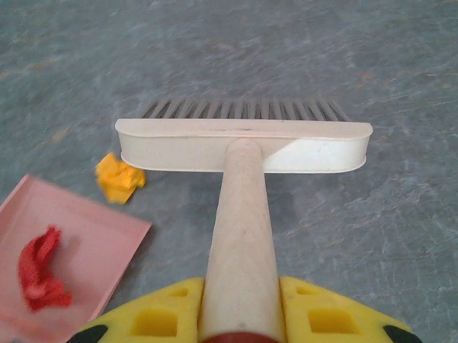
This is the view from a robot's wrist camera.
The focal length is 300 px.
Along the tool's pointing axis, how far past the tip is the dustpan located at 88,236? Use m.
0.173 meters
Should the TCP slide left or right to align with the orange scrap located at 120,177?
left
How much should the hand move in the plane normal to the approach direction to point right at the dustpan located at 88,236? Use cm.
left by 15.6 centimeters, down by 10.7 centimeters
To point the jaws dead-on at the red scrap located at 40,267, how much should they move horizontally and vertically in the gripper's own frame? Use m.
left by 0.183 meters, down by 0.113 meters
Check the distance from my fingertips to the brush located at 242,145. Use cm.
8.5 centimeters
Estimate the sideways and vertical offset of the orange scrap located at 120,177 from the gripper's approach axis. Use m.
left by 0.125 meters, down by 0.056 meters
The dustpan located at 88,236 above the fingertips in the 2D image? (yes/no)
yes
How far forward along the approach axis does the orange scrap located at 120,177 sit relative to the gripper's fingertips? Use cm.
20.1 centimeters
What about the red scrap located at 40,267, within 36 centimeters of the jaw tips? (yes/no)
yes
